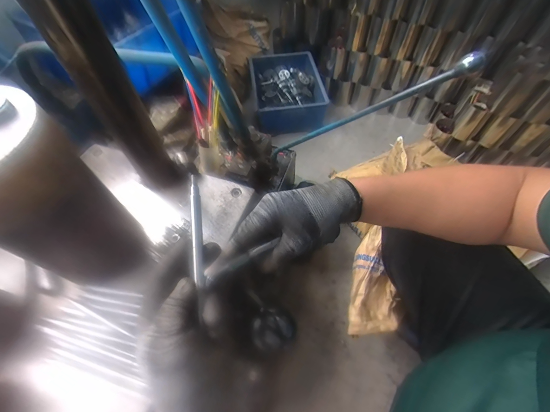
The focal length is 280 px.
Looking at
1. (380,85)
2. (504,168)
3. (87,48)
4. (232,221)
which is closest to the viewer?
(87,48)

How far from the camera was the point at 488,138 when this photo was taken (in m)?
0.968

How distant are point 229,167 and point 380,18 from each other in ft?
2.627

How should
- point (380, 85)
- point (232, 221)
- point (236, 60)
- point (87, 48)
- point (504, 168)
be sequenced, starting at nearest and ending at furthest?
point (87, 48), point (504, 168), point (232, 221), point (380, 85), point (236, 60)

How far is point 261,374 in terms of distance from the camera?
2.341 feet

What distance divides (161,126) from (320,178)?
0.603m

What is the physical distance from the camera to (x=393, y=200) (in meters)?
0.348

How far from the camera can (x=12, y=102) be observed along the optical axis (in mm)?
275

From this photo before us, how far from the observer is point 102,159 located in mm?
571

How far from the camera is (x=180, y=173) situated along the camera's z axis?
1.705ft

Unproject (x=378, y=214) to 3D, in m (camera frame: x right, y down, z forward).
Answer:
(0.134, 0.011, 0.361)

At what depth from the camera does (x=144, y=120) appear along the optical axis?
0.436 metres

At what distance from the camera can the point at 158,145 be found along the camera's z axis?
48.0cm

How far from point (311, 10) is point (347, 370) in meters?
1.360

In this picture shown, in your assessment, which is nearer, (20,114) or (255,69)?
(20,114)

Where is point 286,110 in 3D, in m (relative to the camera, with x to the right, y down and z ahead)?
(0.044, -0.383, 1.104)

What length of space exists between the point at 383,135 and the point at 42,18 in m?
1.217

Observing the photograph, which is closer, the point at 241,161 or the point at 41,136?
the point at 41,136

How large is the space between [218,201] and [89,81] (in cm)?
25.8

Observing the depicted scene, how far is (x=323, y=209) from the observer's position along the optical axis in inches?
12.51

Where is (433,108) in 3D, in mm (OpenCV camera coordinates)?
(656, -403, 1145)

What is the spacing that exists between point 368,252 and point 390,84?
837 mm

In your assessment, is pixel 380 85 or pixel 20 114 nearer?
pixel 20 114
